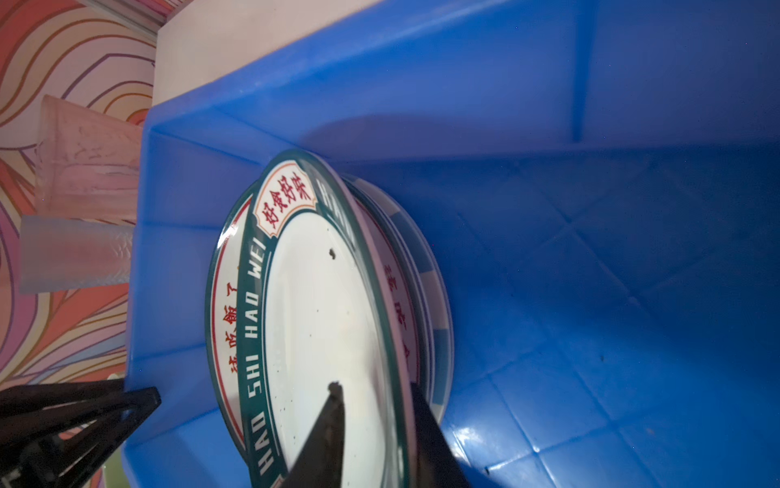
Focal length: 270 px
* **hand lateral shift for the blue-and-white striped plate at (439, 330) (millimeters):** right: 32
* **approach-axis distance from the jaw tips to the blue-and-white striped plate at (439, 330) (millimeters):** 36
